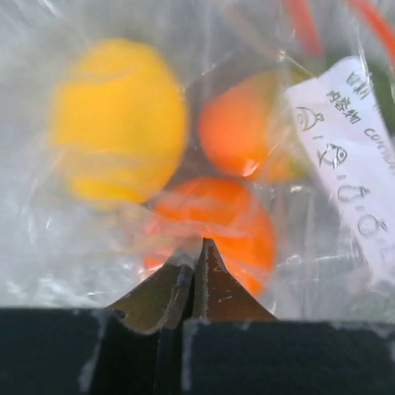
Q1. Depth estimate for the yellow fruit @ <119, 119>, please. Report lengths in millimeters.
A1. 223

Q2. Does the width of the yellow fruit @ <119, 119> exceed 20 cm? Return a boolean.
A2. false

